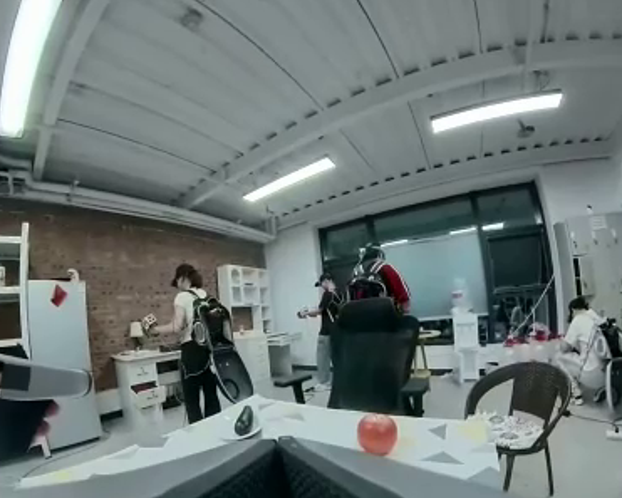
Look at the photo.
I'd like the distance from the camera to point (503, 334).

3.031 m

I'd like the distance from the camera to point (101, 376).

2.034 m

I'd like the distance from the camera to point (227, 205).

4.009 m

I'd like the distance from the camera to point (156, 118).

2.090 m

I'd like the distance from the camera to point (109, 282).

2.455 m

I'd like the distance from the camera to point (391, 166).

3.579 m

